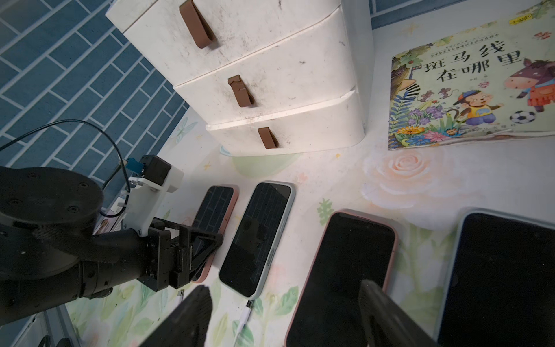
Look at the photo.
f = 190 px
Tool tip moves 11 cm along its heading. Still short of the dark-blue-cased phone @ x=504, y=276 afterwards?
no
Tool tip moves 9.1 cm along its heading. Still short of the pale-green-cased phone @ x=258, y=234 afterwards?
yes
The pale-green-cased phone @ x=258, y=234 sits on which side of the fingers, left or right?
left
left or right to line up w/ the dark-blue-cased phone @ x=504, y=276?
right
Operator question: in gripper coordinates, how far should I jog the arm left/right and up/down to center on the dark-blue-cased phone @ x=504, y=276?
right: 17.4 cm, down: 4.2 cm
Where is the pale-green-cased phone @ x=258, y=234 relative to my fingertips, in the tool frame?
left: 3.2 cm, down: 10.0 cm, forward: 15.2 cm
